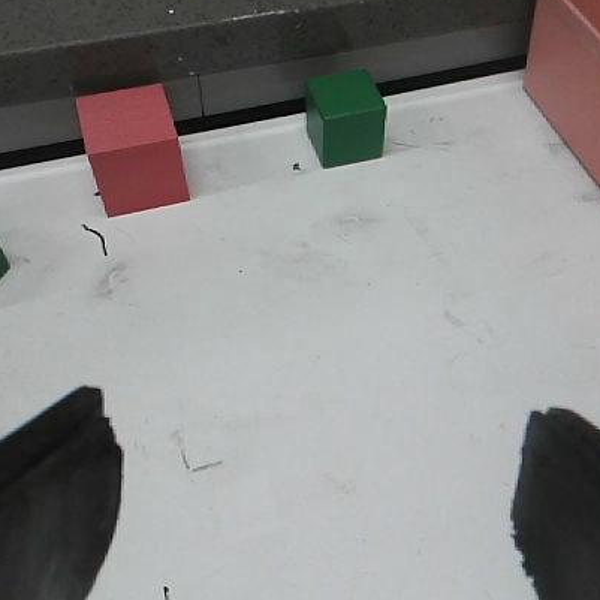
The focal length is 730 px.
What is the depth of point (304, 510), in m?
0.386
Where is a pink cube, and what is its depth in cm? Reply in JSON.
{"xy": [130, 135], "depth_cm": 48.0}
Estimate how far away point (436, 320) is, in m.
0.466
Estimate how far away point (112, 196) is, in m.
0.501
